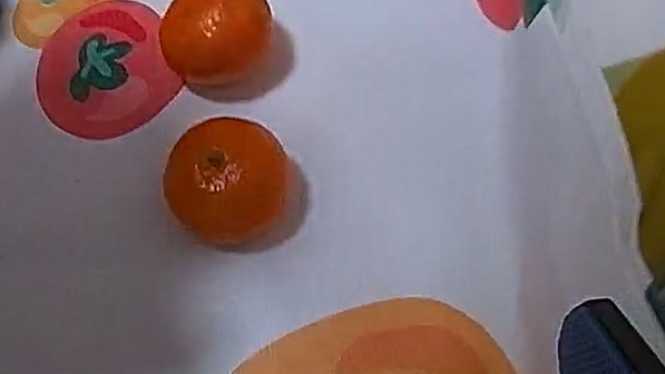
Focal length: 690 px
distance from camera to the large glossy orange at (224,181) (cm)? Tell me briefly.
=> Approximately 18.7 centimetres.
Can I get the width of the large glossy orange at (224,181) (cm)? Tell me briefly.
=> roughly 3.6 centimetres
